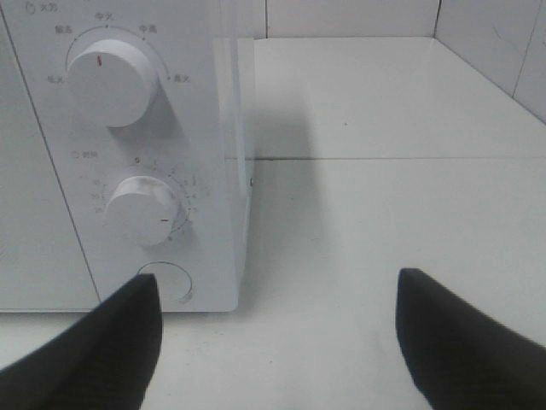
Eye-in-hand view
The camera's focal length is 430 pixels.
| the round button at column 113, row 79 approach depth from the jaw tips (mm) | 95 |
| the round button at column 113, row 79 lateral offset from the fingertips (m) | 0.07 to the left |
